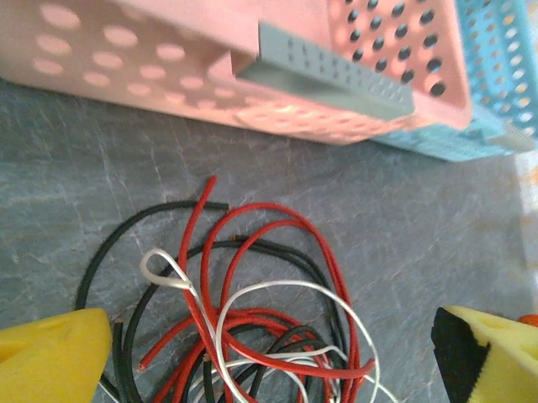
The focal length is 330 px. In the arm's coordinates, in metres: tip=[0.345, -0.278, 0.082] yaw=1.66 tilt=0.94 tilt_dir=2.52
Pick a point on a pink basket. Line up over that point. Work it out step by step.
Pink basket: pixel (166, 56)
Going straight down, the gripper lands at: (167, 307)
Error right in the picture: about -0.029 m
Error up in the picture: about 0.081 m
Picture right, in the arm's axes = (cos(yaw), sin(yaw)) = (cos(1.66), sin(1.66)) = (-0.089, 0.996)
Picture up, in the arm's axes = (-sin(yaw), cos(yaw)) = (-0.996, -0.089)
Move = error right * picture right + error up * picture up = -0.029 * (-0.089, 0.996) + 0.081 * (-0.996, -0.089) = (-0.078, -0.036) m
Target = tip + move = (0.345, -0.278) + (-0.078, -0.036) = (0.267, -0.314) m
Length of the move = sqrt((-0.078)^2 + (-0.036)^2) = 0.086 m
Lined up already (within 0.02 m)? 0.086 >= 0.02, so no
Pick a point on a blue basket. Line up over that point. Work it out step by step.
Blue basket: pixel (493, 25)
Going straight down, the gripper lands at: (167, 307)
Error right in the picture: about 0.312 m
Error up in the picture: about 0.264 m
Picture right, in the arm's axes = (cos(yaw), sin(yaw)) = (cos(1.66), sin(1.66)) = (-0.089, 0.996)
Picture up, in the arm's axes = (-sin(yaw), cos(yaw)) = (-0.996, -0.089)
Move = error right * picture right + error up * picture up = 0.312 * (-0.089, 0.996) + 0.264 * (-0.996, -0.089) = (-0.291, 0.287) m
Target = tip + move = (0.345, -0.278) + (-0.291, 0.287) = (0.054, 0.009) m
Length of the move = sqrt((-0.291)^2 + 0.287^2) = 0.409 m
Lined up already (within 0.02 m)? 0.409 >= 0.02, so no
